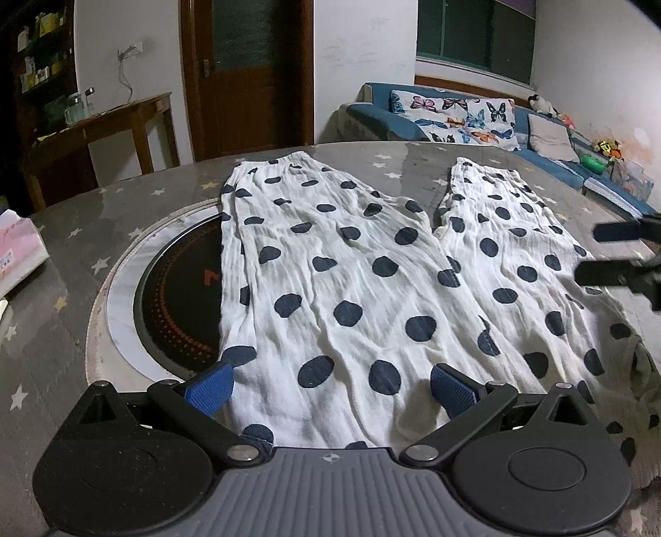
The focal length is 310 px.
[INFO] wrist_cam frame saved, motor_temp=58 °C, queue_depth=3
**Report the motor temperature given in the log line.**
58 °C

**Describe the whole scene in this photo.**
A white garment with dark polka dots is spread over a grey table decorated with stars, with black gripper fingers with blue pads in the foreground. A round black panel is set into the table, partly covered by the cloth. Behind it are a blue sofa with cushions, a brown door, a wooden side table and a dark shelf against pale walls.

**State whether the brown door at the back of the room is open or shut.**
The brown door is shut.

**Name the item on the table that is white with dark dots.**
It is a piece of clothing that looks like a pair of trousers.

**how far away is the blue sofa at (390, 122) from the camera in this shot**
Its depth is about 1.313 m.

